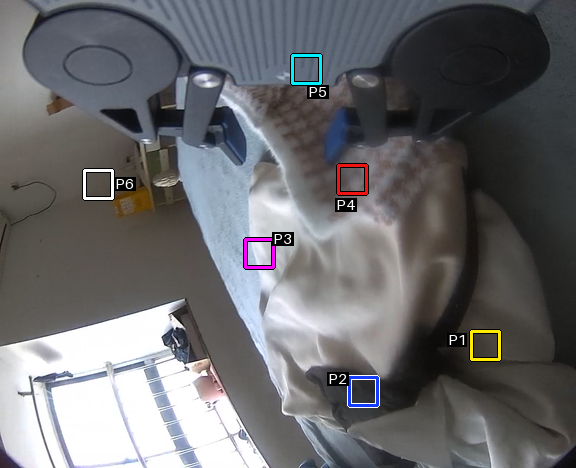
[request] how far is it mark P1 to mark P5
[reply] About 0.206 m.
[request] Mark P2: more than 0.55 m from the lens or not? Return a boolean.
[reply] False
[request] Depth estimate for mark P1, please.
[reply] Looks like 0.139 m.
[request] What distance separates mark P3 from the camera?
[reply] It's roughly 0.471 m from the lens.
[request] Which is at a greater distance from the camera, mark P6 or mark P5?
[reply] Mark P6 is the farther one.
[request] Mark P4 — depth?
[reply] 0.185 m.
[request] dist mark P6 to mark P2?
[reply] ~2.609 m
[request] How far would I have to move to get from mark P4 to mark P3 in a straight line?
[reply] They're about 0.312 m apart.
